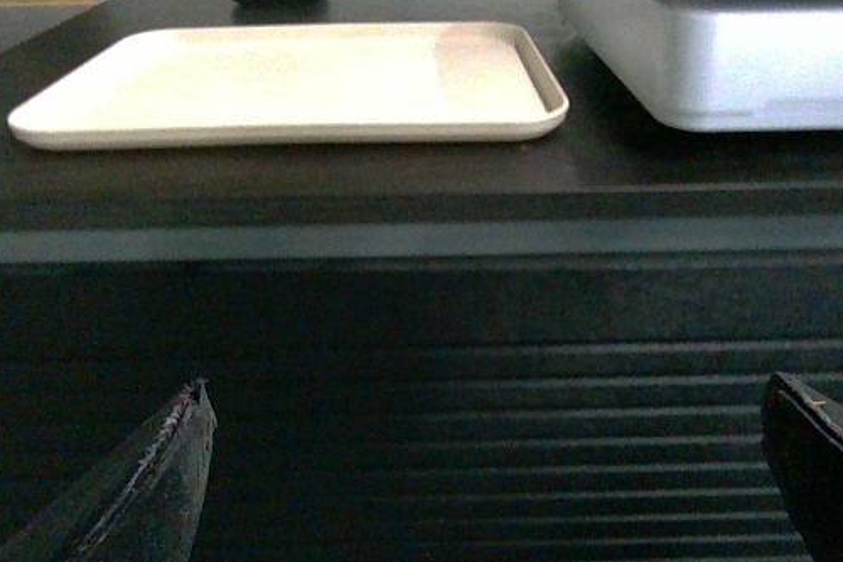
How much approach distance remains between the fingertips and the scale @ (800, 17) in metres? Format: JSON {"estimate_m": 0.229}
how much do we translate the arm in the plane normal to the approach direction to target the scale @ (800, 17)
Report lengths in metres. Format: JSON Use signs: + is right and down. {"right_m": 0.155, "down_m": -0.008}
